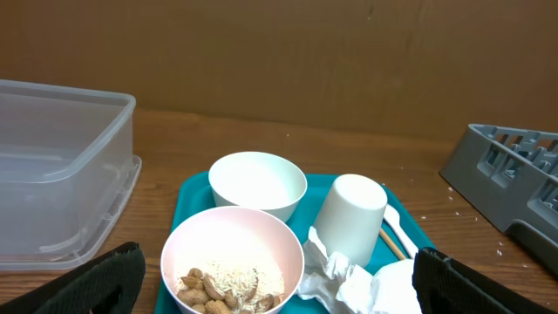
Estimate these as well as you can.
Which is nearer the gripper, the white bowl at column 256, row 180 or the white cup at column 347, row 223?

the white cup

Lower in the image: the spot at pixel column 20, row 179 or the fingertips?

the fingertips

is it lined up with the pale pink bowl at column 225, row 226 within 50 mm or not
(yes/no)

no

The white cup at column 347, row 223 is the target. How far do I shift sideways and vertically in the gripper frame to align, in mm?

67 mm right, 109 mm down

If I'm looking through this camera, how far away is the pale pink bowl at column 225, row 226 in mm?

about 284 mm

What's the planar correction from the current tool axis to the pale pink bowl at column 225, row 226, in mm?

54 mm left, 115 mm down

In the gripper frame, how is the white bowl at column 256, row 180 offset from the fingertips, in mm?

31 mm left, 125 mm down, 263 mm forward

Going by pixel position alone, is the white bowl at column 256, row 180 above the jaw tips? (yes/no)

yes

